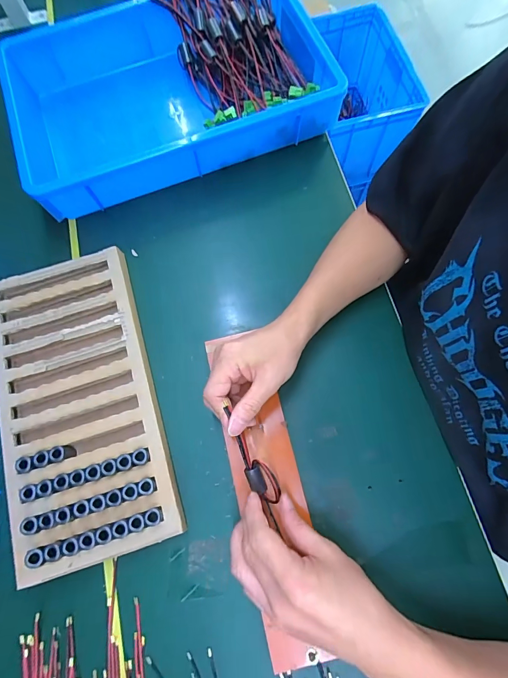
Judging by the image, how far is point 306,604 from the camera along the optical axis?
25.3 cm

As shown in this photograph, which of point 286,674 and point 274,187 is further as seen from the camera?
point 274,187

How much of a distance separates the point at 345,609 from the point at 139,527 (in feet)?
0.69

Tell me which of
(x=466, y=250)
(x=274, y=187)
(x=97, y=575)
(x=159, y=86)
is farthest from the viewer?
(x=159, y=86)

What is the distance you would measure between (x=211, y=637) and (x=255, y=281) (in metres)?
0.40

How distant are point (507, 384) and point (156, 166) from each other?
1.487 feet

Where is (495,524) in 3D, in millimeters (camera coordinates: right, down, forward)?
(252, 193, 363)

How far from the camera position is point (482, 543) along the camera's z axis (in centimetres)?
35.9

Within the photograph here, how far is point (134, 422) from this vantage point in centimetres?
40.1

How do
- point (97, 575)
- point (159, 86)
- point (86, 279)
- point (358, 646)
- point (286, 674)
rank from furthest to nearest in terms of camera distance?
point (159, 86), point (86, 279), point (97, 575), point (286, 674), point (358, 646)

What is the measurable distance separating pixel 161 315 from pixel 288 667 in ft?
1.29

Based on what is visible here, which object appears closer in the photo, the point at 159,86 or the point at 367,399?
the point at 367,399

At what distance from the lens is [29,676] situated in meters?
0.34

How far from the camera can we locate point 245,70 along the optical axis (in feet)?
1.76

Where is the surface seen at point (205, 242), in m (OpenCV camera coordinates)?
(-0.067, -0.133, 0.496)

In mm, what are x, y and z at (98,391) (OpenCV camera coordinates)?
(-186, 63, 426)

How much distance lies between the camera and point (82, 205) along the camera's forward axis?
486 mm

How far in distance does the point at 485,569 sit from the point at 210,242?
1.616 ft

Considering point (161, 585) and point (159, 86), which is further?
point (159, 86)

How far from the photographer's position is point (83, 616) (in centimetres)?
35.7

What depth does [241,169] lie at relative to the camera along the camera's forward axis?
1.723 feet

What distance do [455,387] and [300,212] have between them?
30.5 centimetres

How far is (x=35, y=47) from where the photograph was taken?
51.1 cm
